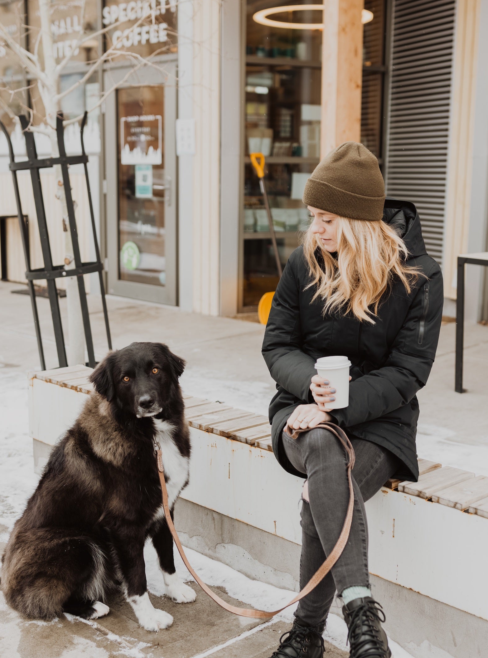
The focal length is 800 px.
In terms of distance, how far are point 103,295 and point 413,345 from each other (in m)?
3.36

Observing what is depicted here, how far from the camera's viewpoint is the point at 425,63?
7.76 m

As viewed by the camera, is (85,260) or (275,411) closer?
(275,411)

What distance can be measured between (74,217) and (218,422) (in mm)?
2290

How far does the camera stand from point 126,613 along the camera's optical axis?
9.09 ft

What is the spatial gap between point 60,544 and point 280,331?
1001 millimetres

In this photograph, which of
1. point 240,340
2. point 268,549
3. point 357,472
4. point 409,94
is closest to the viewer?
point 357,472

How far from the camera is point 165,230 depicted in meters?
8.27

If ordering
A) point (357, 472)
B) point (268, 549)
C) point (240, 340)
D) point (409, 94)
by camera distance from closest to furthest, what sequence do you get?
point (357, 472) < point (268, 549) < point (240, 340) < point (409, 94)

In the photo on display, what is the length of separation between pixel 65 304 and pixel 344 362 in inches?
264

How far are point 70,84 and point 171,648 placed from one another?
8012mm

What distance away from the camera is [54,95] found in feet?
16.7

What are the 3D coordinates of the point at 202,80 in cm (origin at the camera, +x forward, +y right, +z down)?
(762, -39, -235)

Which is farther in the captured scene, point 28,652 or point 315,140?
point 315,140

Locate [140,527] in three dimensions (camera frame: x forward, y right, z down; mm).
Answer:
(2607, -339, 651)

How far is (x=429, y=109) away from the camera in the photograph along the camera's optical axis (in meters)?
7.76

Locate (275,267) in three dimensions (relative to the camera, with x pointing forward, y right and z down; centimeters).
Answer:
(827, 32, -63)

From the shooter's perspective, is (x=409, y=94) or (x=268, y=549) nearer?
(x=268, y=549)

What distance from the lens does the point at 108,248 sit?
353 inches

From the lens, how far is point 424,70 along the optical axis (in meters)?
7.78

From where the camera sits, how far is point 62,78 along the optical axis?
370 inches

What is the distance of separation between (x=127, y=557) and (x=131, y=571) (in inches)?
2.1

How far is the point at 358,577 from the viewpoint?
2162 mm
